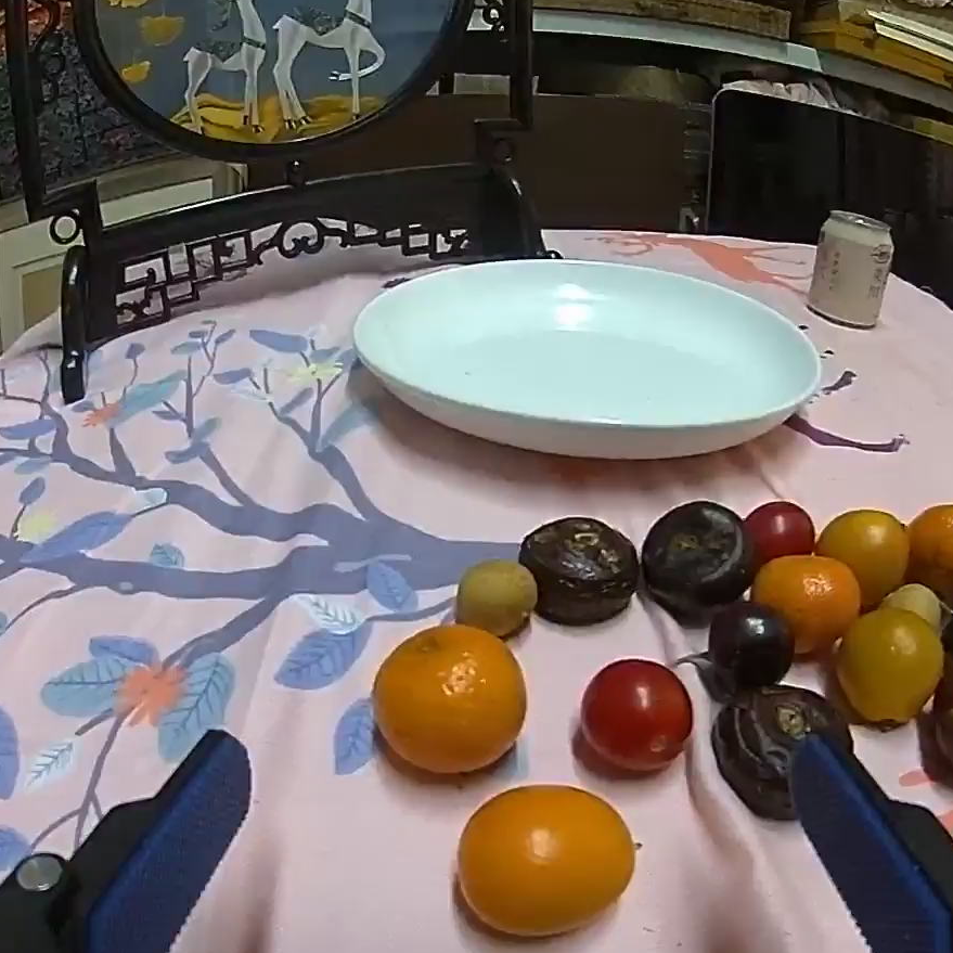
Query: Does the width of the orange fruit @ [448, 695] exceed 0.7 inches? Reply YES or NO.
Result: YES.
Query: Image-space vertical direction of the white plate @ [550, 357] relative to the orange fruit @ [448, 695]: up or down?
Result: Up.
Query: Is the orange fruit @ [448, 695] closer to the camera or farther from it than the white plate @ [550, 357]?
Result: Closer.
